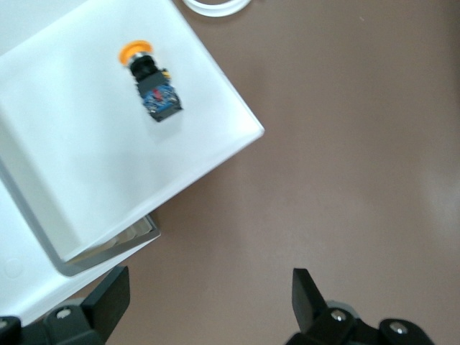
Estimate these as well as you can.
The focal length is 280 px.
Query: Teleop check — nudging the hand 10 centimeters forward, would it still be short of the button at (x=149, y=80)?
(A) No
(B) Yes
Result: B
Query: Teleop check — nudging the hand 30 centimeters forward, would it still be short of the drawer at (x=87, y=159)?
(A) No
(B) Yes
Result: A
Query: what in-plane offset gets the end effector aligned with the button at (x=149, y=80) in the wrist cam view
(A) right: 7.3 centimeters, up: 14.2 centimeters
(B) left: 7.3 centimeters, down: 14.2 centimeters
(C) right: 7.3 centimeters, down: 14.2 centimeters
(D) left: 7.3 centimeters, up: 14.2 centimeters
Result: D
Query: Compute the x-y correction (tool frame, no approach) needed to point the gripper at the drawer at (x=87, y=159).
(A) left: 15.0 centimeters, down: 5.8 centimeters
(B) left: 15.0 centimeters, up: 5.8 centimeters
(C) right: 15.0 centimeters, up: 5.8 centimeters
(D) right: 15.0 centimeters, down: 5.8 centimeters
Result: B
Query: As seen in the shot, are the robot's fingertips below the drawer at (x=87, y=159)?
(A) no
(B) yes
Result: B
